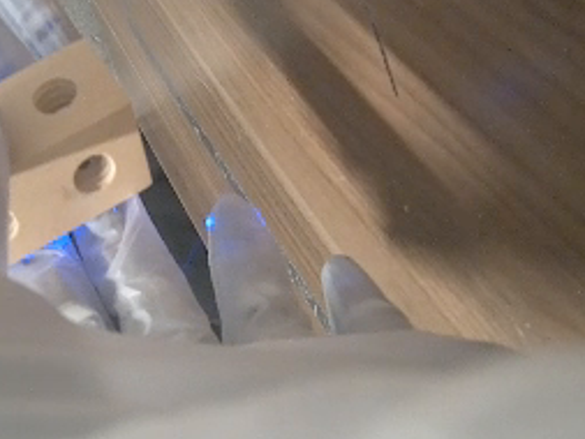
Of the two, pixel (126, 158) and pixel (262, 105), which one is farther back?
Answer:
pixel (262, 105)
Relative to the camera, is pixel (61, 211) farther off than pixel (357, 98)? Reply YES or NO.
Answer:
NO
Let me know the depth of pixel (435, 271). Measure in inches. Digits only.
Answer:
8.0
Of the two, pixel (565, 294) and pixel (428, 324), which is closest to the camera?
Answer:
pixel (565, 294)
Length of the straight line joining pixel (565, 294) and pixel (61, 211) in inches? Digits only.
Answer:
5.3
